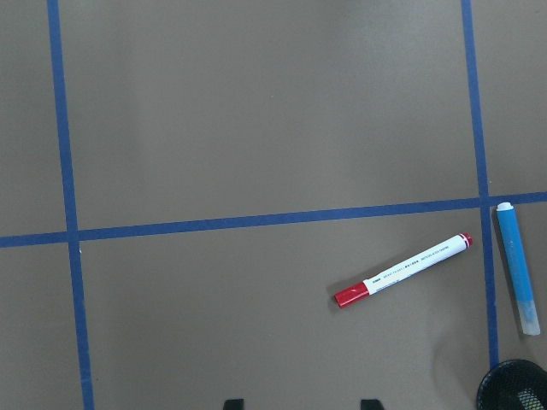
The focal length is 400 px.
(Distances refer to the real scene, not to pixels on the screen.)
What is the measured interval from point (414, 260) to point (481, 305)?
0.293 ft

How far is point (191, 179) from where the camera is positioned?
37.9 centimetres

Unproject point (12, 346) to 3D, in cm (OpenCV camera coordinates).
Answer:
(-24.6, 13.2, 37.1)

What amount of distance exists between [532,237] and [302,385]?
0.276 m

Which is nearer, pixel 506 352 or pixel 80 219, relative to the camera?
pixel 80 219

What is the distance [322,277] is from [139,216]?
7.29 inches

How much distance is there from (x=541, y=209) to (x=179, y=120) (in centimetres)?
37.3

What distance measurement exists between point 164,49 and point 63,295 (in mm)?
252

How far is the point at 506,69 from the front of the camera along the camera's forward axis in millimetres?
397

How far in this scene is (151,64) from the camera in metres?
0.376

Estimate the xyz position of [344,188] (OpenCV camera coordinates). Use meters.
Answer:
(0.070, -0.018, 0.388)

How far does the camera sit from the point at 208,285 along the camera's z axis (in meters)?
0.381

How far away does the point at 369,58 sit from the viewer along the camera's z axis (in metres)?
0.388

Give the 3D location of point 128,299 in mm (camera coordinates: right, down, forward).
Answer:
(-138, 88, 377)

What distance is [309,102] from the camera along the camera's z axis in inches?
15.17

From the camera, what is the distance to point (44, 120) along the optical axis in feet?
1.215

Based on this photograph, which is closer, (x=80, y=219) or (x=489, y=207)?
(x=80, y=219)

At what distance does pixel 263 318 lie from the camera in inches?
15.15

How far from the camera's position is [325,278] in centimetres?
38.8

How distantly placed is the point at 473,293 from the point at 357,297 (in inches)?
4.83
